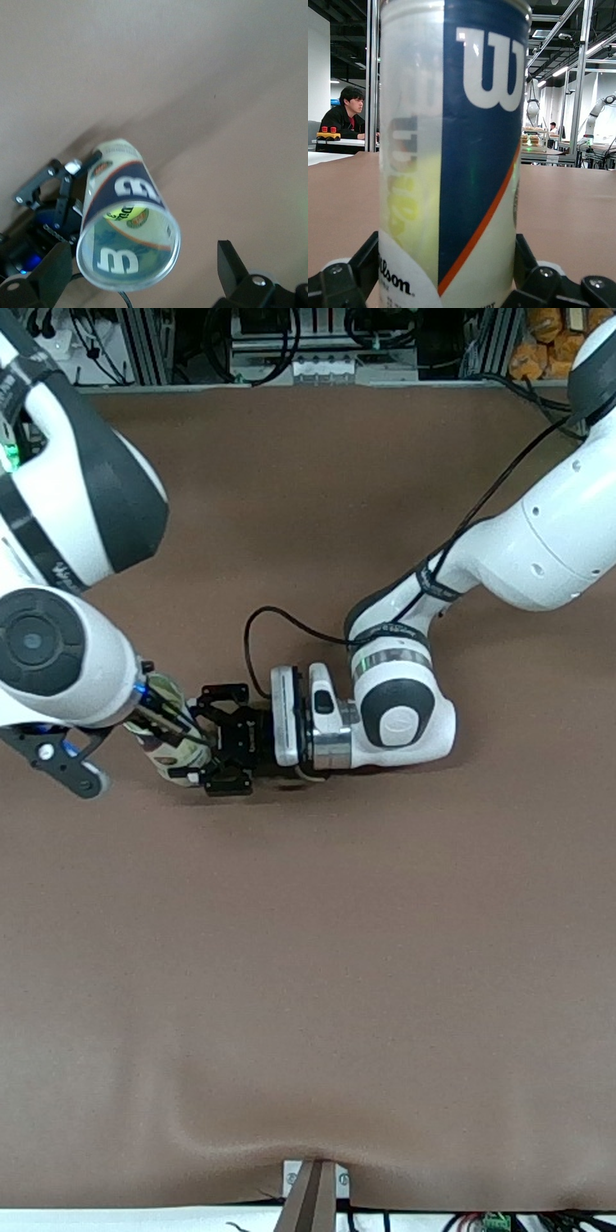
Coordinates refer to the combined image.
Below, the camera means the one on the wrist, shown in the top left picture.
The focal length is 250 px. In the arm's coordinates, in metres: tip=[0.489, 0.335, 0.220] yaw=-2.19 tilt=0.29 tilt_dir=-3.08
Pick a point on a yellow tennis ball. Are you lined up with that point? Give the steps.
Yellow tennis ball: pixel (126, 216)
Where the gripper would land: (124, 146)
Offset right in the image ≈ -0.007 m
Offset up in the image ≈ -0.019 m
Image right, in the arm's axes = (cos(yaw), sin(yaw)) = (cos(-2.19), sin(-2.19)) = (-0.580, -0.814)
Image up, in the arm's axes = (-sin(yaw), cos(yaw)) = (0.814, -0.580)
Move = offset right · image right + offset up · image up = -0.007 · (-0.580, -0.814) + (-0.019) · (0.814, -0.580) = (-0.011, 0.017) m
New position = tip + move = (0.489, 0.335) + (-0.011, 0.017) = (0.478, 0.352) m
Length of the move = √((-0.011)² + 0.017²) = 0.02025 m
Lined up (within 0.02 m)? 0.02025 ≥ 0.02, so no
